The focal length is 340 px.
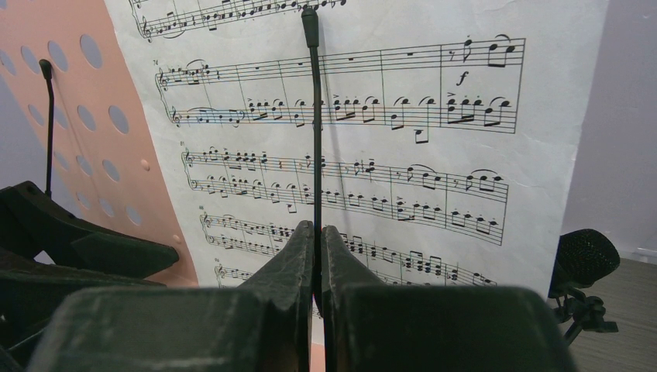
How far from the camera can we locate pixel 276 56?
14.2 centimetres

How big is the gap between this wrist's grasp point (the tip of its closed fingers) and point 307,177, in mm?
29

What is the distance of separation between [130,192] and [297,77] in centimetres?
19.7

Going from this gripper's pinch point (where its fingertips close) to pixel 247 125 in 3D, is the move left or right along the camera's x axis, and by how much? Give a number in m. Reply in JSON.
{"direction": "left", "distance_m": 0.036}

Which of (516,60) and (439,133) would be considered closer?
(516,60)

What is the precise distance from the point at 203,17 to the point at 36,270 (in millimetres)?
170

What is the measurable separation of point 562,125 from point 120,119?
246 mm

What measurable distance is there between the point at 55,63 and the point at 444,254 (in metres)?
0.283

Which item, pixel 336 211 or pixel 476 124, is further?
pixel 336 211

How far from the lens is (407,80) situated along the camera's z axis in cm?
12.0

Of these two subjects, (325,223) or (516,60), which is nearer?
(516,60)

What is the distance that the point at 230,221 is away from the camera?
212 mm

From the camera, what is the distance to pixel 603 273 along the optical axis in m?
0.284

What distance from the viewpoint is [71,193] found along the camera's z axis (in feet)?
1.066

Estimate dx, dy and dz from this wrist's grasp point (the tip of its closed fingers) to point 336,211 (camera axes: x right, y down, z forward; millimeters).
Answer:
(9, -8, 14)

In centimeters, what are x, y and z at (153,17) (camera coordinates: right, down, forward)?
(-8.6, -8.7, 16.7)

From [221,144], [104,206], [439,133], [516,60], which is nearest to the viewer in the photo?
[516,60]

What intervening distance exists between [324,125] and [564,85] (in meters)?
0.085

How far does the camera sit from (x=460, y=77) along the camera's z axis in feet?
0.362

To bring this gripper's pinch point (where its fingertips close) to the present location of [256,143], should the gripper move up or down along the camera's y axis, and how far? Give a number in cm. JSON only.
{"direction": "up", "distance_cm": 4.2}

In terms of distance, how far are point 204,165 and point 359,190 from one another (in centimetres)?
10.1

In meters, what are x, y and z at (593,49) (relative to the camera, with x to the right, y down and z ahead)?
(0.074, -0.039, 0.091)

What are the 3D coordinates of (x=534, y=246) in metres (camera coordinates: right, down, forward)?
(0.077, 0.021, 0.122)

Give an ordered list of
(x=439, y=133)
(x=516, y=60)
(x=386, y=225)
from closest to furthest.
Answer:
1. (x=516, y=60)
2. (x=439, y=133)
3. (x=386, y=225)

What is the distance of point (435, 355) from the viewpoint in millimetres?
30

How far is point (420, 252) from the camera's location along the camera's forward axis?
0.491 feet

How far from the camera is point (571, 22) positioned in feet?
0.299
